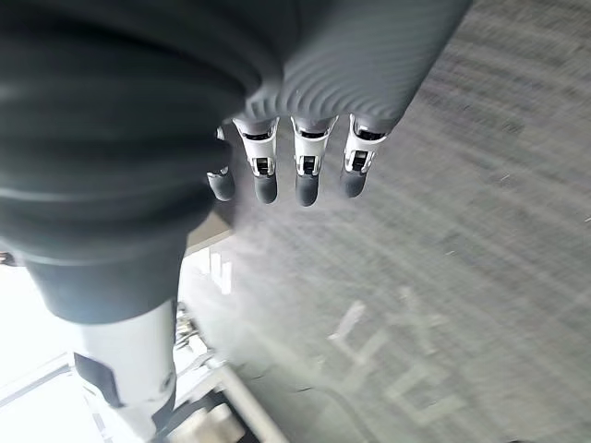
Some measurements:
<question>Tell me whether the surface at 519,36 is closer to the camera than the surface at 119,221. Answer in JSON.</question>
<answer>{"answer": false}</answer>
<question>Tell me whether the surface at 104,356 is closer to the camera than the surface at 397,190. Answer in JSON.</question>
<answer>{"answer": true}</answer>
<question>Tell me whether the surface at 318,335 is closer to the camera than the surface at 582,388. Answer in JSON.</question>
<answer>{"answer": false}</answer>
